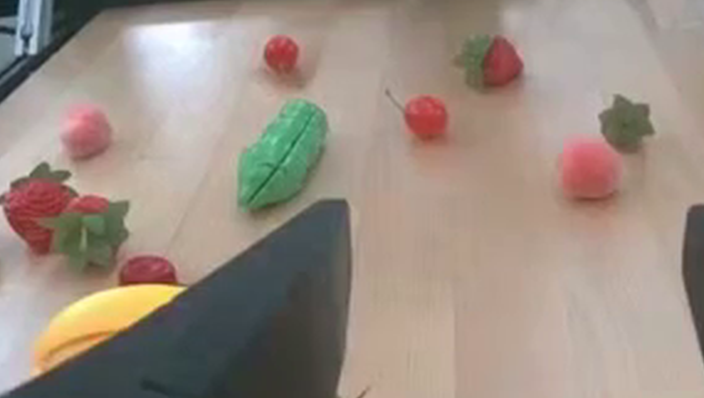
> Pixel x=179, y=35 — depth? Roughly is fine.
0.68 m
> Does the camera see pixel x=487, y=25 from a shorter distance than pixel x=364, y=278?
No
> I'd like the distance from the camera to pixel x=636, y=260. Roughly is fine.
0.35 m
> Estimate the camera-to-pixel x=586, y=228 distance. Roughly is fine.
0.37 m
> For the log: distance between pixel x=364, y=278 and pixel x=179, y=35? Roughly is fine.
0.39 m
